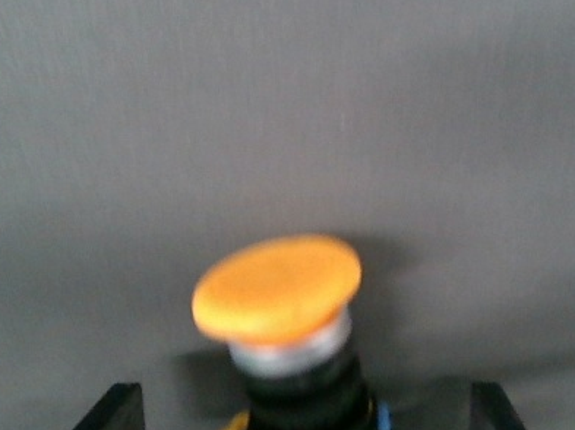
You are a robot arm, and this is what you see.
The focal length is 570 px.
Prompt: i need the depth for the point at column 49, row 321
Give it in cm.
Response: about 16.2 cm

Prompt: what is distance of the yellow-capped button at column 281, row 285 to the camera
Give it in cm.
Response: about 13.3 cm

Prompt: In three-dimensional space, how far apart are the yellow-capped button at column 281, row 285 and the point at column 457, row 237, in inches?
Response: about 1.8 in

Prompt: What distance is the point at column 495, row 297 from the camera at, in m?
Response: about 0.145 m

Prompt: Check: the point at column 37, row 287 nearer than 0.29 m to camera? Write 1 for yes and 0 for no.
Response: 1

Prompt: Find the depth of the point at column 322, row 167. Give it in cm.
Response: about 14.1 cm

